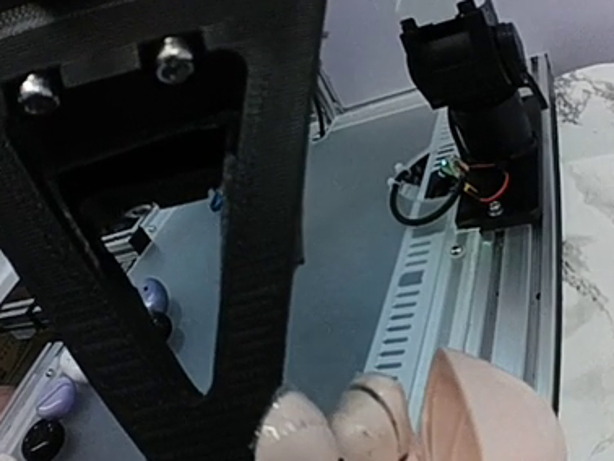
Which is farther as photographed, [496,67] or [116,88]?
[496,67]

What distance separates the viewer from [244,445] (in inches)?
3.02

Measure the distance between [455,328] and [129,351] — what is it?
12.16 inches

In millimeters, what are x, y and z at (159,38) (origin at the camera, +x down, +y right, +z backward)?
(-26, -21, -73)

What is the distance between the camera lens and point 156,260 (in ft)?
2.17

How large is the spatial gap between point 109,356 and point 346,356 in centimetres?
32.2

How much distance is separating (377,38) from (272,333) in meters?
0.65

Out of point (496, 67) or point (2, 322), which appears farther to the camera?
point (2, 322)

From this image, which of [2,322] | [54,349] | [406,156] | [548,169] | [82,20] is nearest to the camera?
[82,20]

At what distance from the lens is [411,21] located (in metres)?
0.39

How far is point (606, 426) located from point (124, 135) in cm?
26.7

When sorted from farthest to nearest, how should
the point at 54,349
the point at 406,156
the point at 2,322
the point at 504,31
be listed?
the point at 2,322 > the point at 54,349 > the point at 406,156 > the point at 504,31

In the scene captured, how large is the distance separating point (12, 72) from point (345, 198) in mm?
499

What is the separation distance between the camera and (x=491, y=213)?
1.356 ft

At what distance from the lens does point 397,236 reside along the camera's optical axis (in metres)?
0.47

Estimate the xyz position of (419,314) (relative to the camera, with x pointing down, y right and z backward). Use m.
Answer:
(0.058, 0.078, -0.381)

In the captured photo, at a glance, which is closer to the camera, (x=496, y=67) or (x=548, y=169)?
(x=496, y=67)

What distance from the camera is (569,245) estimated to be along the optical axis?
14.09 inches

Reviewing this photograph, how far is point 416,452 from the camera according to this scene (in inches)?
3.25

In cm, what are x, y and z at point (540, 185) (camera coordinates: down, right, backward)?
(-3.6, 18.2, -41.3)

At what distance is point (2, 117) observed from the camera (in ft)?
0.23

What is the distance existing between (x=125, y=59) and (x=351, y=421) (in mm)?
64

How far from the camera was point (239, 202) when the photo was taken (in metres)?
0.08
